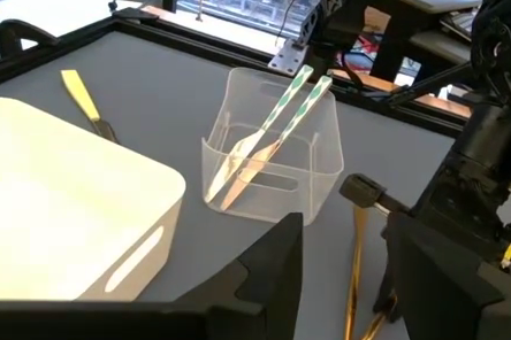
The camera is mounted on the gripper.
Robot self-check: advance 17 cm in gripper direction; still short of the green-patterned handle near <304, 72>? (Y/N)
Y
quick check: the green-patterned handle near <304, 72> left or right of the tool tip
left
